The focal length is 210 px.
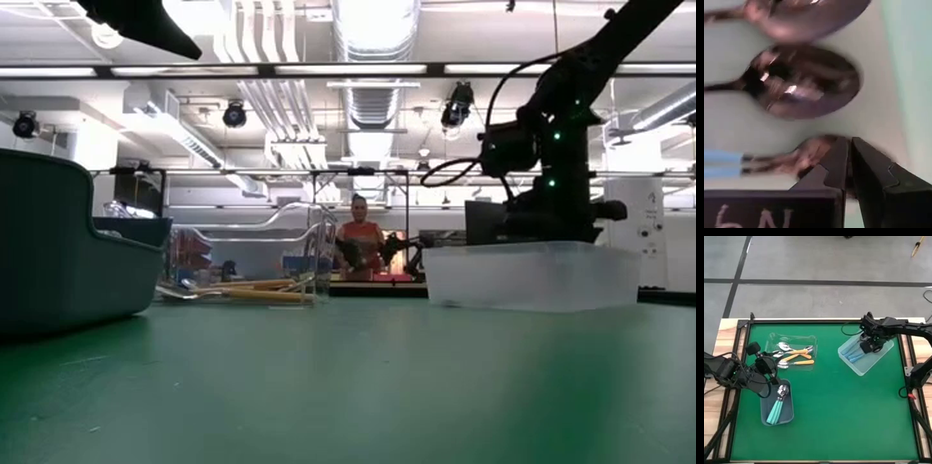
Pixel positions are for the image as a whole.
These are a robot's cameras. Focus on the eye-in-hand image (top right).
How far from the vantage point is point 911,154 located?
0.505ft

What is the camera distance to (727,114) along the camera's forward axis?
0.135 m

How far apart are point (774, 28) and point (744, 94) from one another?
0.048m

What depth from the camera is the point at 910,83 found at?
0.466 ft

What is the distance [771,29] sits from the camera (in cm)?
10.7

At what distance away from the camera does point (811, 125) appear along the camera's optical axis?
14.0 centimetres

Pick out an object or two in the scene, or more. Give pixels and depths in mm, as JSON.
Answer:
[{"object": "blue-handled spoons", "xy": [798, 81], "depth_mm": 109}]

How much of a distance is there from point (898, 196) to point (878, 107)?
0.311 ft

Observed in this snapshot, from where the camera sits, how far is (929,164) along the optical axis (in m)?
0.157

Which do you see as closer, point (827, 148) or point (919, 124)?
point (827, 148)

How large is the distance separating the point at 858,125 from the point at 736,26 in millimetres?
98

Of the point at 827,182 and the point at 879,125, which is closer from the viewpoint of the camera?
the point at 827,182

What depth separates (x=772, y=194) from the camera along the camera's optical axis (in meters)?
0.035

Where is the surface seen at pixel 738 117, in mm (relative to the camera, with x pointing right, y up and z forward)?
(-51, -2, 136)

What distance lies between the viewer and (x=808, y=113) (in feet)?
0.377

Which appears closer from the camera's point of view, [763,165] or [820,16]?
[820,16]

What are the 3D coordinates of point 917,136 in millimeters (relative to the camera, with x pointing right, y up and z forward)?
(76, -18, 151)

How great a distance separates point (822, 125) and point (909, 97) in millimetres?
66
